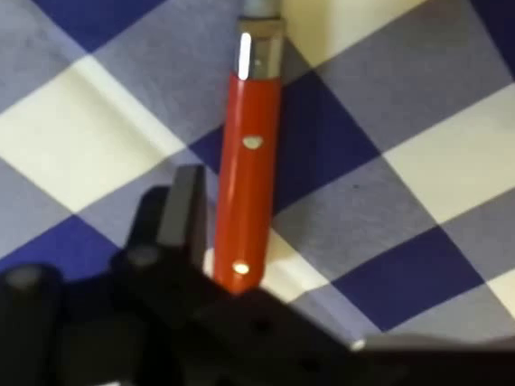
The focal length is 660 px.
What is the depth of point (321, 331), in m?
0.089
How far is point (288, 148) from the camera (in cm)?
20.5
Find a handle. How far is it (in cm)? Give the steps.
Position in the image: (256, 83)
Edge pixels: (222, 153), (275, 157)
Span in pixels = sqrt((275 - 222)**2 + (157 - 153)**2) = 53 px
Actual span ~ 1.5 cm
Depth = focal length * actual span / span in pixels = 660 * 1.5 / 53 = 18.7 cm
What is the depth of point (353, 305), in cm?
25.5
